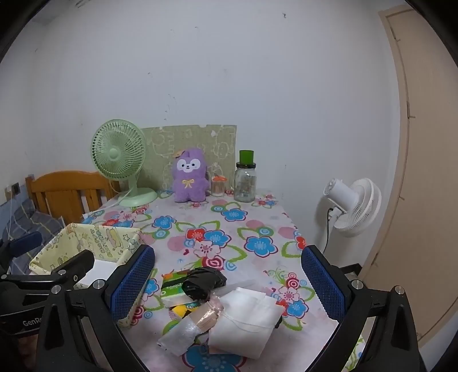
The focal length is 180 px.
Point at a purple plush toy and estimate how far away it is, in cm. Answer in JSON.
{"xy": [189, 185], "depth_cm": 63.3}
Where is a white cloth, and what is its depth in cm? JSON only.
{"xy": [248, 318], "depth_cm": 17.2}
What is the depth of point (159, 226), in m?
0.48
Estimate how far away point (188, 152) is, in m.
0.70
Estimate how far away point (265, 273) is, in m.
0.32
